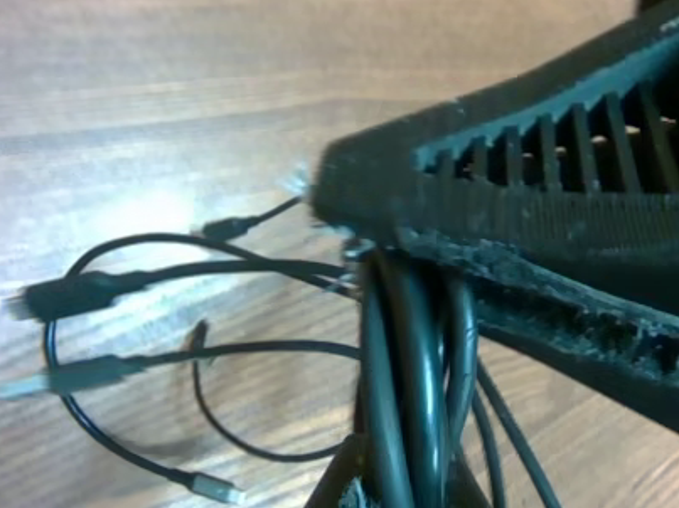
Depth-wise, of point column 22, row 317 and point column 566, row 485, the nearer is point column 22, row 317.
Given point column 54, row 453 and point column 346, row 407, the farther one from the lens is point column 346, row 407.
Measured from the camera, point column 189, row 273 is thirty-six centimetres away.
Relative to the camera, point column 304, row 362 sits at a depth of thirty-seven centimetres.
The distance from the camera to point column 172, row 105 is thirty-eight centimetres.
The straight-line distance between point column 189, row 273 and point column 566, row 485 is thirty-four centimetres.
